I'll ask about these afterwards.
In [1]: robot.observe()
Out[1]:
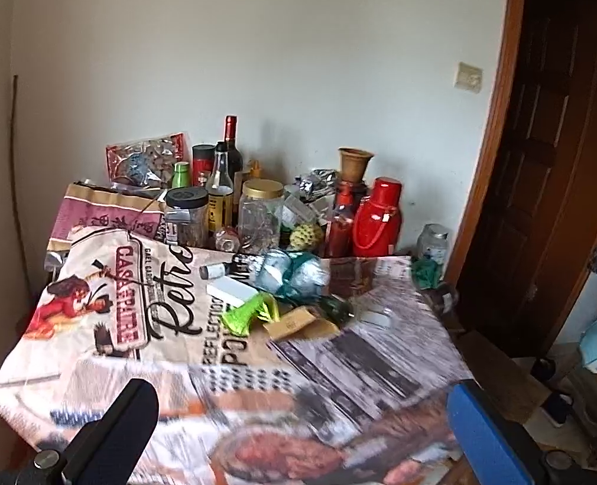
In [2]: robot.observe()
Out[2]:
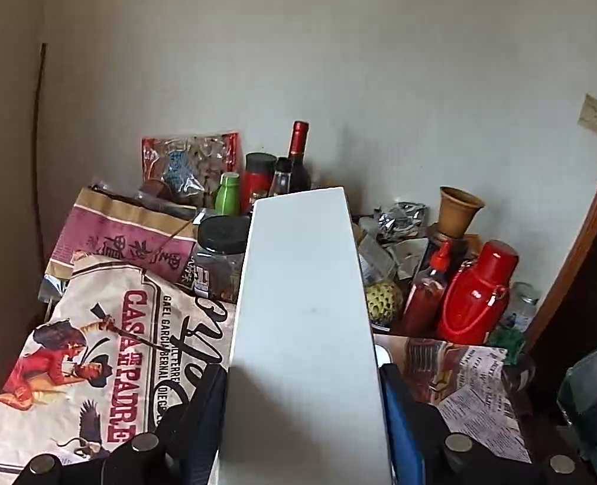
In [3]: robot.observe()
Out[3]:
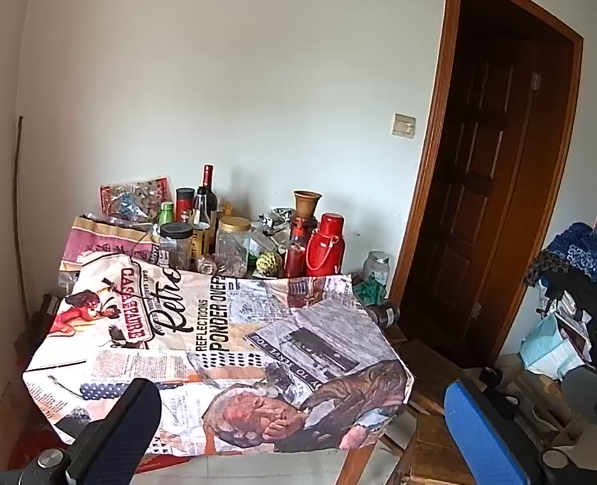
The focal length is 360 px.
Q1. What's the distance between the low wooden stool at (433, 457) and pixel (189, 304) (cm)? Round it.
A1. approx. 75 centimeters

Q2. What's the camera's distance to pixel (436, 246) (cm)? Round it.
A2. approx. 233 centimeters

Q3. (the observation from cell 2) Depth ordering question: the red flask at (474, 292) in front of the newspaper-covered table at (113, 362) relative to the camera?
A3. no

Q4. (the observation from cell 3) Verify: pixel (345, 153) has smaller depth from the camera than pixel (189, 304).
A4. no

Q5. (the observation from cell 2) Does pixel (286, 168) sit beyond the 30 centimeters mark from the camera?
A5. yes

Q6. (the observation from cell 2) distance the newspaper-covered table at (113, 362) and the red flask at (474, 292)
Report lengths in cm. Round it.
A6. approx. 56 centimeters

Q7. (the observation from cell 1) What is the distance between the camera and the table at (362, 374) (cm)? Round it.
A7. approx. 52 centimeters

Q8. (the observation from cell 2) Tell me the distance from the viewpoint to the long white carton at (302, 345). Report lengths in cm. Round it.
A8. approx. 12 centimeters

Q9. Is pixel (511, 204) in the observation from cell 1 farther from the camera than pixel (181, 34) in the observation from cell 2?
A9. yes

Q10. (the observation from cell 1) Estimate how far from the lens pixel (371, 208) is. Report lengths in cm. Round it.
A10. approx. 79 centimeters

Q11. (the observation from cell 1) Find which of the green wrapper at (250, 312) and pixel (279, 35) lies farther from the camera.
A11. pixel (279, 35)

